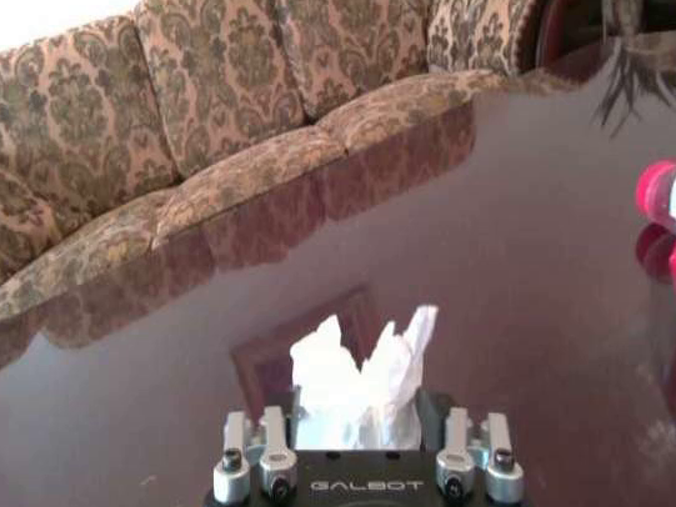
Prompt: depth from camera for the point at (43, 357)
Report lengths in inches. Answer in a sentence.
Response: The range from the camera to the point at (43, 357) is 19.1 inches.

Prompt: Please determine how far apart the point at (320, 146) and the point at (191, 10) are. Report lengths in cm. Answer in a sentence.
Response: The actual distance between the point at (320, 146) and the point at (191, 10) is close to 77.3 centimeters.

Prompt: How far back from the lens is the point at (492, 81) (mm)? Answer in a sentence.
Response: The estimated depth of the point at (492, 81) from the camera is 1151 millimeters.

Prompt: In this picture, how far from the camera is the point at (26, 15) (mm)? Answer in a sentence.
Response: The range from the camera to the point at (26, 15) is 1624 millimeters.

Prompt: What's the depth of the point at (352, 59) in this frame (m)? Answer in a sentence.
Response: The distance between the lens and the point at (352, 59) is 1.582 meters.

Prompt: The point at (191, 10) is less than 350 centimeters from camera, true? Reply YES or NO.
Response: YES.

